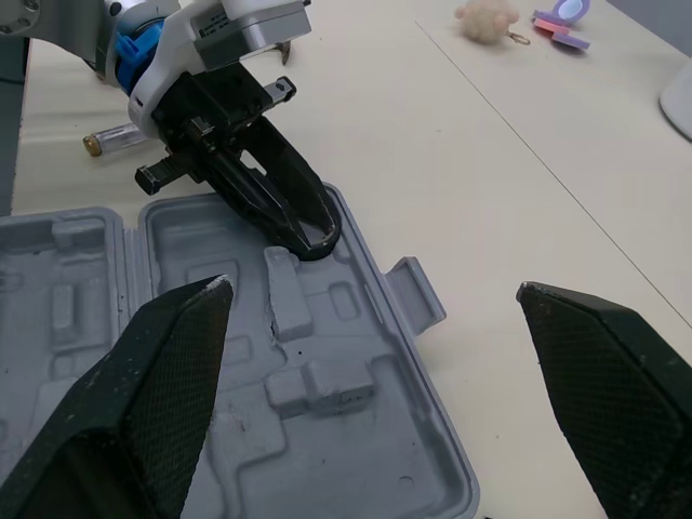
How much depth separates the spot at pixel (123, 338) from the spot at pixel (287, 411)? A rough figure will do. 12 cm
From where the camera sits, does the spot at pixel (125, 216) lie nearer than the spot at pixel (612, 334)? no
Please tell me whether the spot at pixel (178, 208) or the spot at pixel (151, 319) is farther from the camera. the spot at pixel (178, 208)
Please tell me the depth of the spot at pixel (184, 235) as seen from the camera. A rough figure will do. 24 cm
